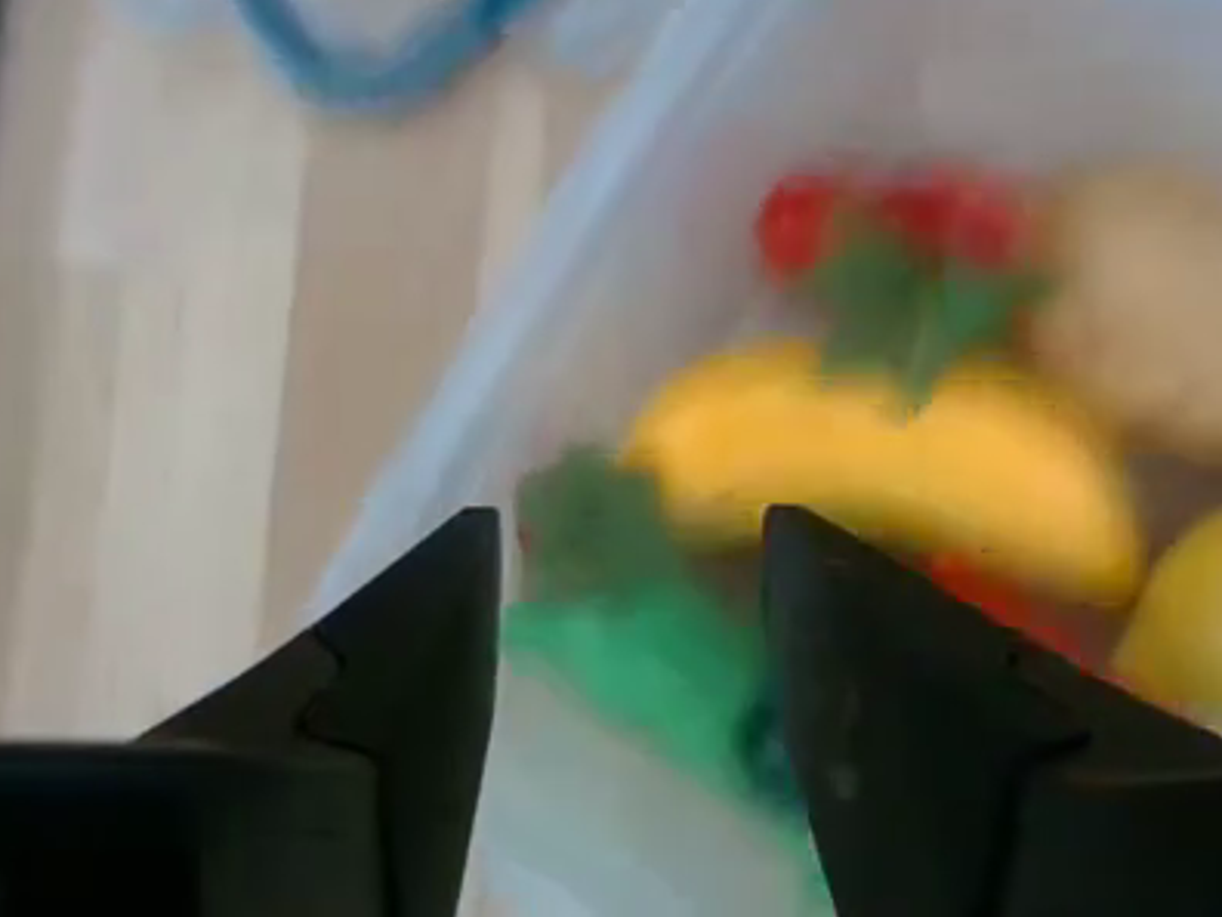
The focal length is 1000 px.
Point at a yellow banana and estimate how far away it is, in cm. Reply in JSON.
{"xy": [985, 477], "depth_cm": 15.9}
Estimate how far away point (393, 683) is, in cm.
6.7
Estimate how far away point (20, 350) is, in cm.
24.8
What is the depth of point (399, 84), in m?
0.229
